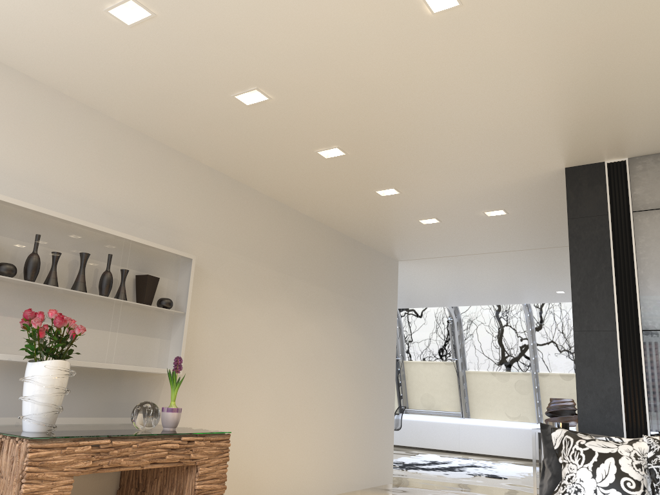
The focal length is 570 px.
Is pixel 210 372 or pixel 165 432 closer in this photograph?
pixel 165 432

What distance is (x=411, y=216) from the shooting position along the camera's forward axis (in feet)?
19.7

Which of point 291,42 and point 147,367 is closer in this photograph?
point 291,42

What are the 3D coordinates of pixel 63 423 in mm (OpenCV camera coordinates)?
(-1704, 1127, 3656)

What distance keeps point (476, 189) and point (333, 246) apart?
198 centimetres

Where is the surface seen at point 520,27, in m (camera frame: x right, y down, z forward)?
(0.98, -1.13, 2.93)

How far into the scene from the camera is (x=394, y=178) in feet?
16.5

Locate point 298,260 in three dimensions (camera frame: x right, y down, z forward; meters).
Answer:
(-0.33, 0.14, 5.97)

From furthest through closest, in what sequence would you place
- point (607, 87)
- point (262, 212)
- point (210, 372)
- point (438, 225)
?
point (438, 225) → point (262, 212) → point (210, 372) → point (607, 87)

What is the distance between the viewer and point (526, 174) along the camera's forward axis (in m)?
4.78

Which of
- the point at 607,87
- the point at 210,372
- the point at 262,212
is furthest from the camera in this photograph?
the point at 262,212

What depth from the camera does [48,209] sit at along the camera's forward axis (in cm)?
370

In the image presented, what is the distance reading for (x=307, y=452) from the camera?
5801 millimetres

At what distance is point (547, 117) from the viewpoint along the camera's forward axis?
3.82m

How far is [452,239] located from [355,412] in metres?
2.33

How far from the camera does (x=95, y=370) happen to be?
3.88 metres

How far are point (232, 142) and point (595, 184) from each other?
9.31ft

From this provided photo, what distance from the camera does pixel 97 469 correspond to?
9.83ft

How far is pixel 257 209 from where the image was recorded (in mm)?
5491

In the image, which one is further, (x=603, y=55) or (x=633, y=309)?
(x=633, y=309)

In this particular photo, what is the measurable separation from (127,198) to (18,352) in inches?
54.3

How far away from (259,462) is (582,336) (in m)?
2.98

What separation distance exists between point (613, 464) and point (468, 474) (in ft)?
19.0
